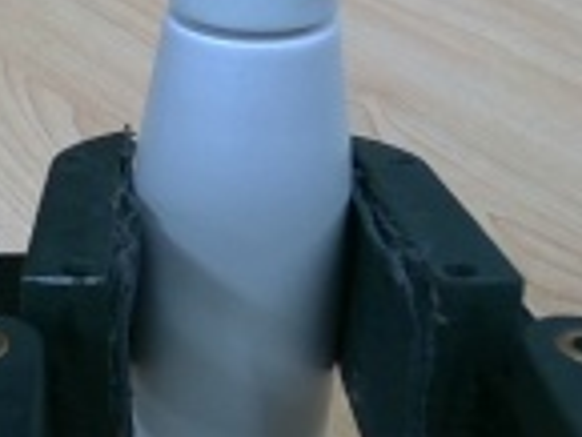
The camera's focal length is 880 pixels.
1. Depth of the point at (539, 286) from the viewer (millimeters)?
about 250 millimeters
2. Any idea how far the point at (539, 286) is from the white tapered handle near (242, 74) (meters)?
about 0.19 meters
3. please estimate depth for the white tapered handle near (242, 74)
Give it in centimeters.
about 8 centimeters
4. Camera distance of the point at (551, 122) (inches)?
about 11 inches
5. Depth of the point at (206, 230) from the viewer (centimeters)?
about 9 centimeters
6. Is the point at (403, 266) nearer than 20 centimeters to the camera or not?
yes
